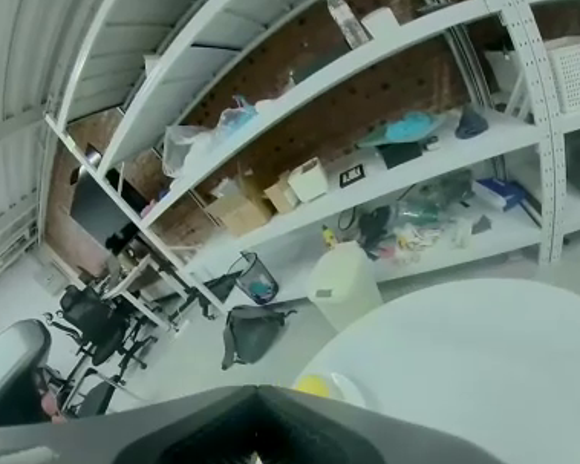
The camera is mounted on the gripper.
Going by depth from the camera, is the spot at (303, 150) the nearer one relative to the spot at (397, 377)? Write 1 for yes and 0 for no.
=> 0
Checking: how far is the spot at (234, 345) from the spot at (143, 262)? (in m) Answer in a sentence.
=> Going straight from the spot at (234, 345) to the spot at (143, 262) covers 1.58 m.
Work out how far the spot at (110, 311) is from the camera's viewpoint. (in m) Answer in a sentence.
=> From the lens, the spot at (110, 311) is about 1.88 m away.
Quick one: depth of the spot at (150, 118)? (in m) Answer in a sentence.
=> By my estimate, the spot at (150, 118) is 1.09 m from the camera.
What's the camera depth reading for the spot at (143, 262)? (in m) Answer in a sentence.
=> The distance from the camera to the spot at (143, 262) is 2.19 m.
What is the depth value of the spot at (195, 153)? (in m) Answer in a sentence.
=> Relative to the camera, the spot at (195, 153) sits at a depth of 1.07 m.
